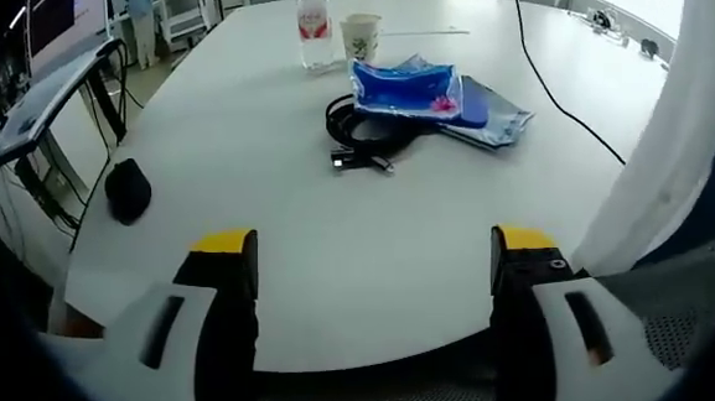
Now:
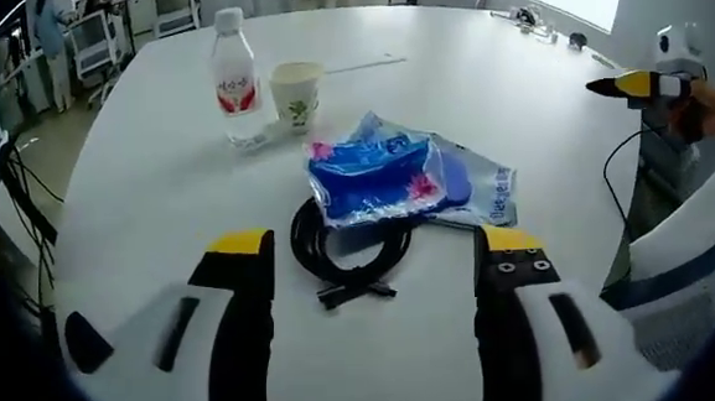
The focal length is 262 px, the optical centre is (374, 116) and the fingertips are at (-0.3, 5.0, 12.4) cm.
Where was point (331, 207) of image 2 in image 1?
[363, 98]
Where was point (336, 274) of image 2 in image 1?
[351, 141]
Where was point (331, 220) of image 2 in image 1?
[359, 105]
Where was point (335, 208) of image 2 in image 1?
[366, 100]
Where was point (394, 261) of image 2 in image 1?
[400, 146]
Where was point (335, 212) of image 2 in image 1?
[365, 101]
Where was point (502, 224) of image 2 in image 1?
[505, 144]
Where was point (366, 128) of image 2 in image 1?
[411, 64]
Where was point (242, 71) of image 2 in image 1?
[317, 8]
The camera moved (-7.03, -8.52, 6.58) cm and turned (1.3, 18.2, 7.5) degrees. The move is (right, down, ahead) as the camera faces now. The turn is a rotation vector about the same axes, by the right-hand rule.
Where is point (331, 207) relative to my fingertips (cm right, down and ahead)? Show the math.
In image 1: (363, 98)
Lens distortion: small
Corrected for the turn = (363, 98) rotated by (-1.3, -18.2, -7.5) degrees = (274, 110)
Parallax in y = 110 - 207 = -97 px
Pixels from centre = 110 - 116 = -6 px
Depth = (focal length × move down - pixels from centre × move ahead) / parallax = (262 × (-8.52) - (-6) × 6.58) / (-97) = (-2232.24 - (-39.48)) / (-97) = -2192.76 / (-97) = 22.6 cm
Right of the camera ≈ -3.9 cm
Down from the camera ≈ 8.2 cm
Offset = (right, down, depth) - fingertips = (-3.9, 8.2, 22.6) - (-0.3, 5.0, 12.4) = (-3.6, 3.2, 10.2) cm
Between the fingers? no
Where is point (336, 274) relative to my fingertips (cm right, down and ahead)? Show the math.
In image 1: (351, 141)
Lens distortion: too large to triangulate
Depth ≈ 17.8 cm
Right of the camera ≈ -3.0 cm
Down from the camera ≈ 12.4 cm
Offset = (right, down, depth) - fingertips = (-3.0, 12.4, 17.8) - (-0.3, 5.0, 12.4) = (-2.7, 7.4, 5.4) cm
Between the fingers? no
